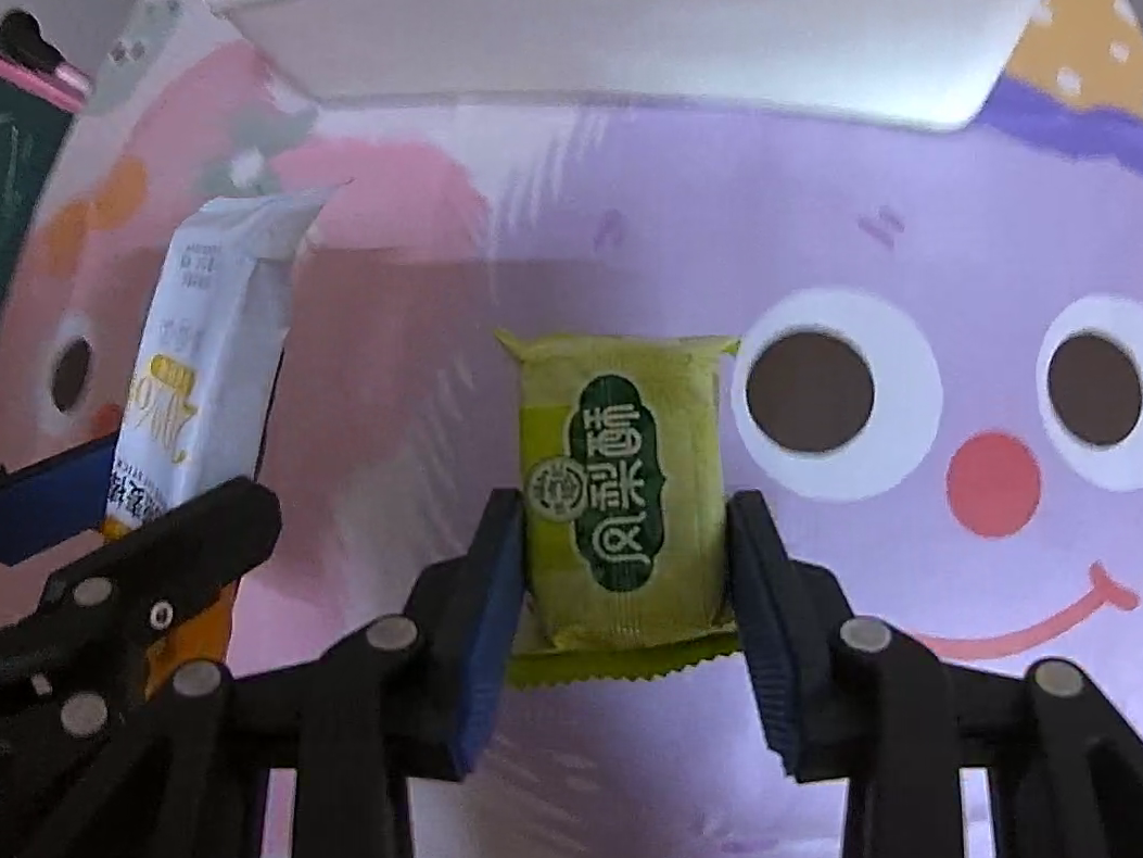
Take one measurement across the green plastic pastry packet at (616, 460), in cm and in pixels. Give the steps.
Real size ≈ 5.7 cm
Edges: (616, 337), (616, 652)
Apparent size = 652 - 337 = 315 px
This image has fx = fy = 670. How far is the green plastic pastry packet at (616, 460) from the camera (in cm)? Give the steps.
Depth = focal length · real size / apparent size = 670 · 5.7 / 315 = 12.1 cm
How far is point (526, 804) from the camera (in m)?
0.169
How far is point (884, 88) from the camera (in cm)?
20.4
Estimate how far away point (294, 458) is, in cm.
22.2
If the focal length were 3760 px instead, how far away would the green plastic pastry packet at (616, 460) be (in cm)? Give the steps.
Depth = focal length · real size / apparent size = 3760 · 5.7 / 315 = 68.0 cm
